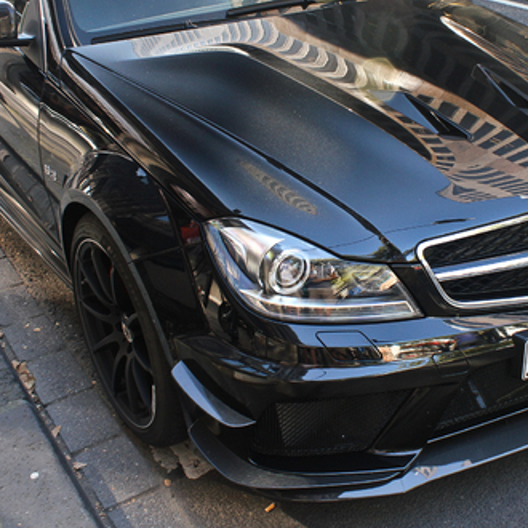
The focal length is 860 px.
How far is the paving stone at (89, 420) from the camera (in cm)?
295.1
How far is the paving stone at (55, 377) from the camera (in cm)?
318.4
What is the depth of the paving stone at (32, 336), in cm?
342.0
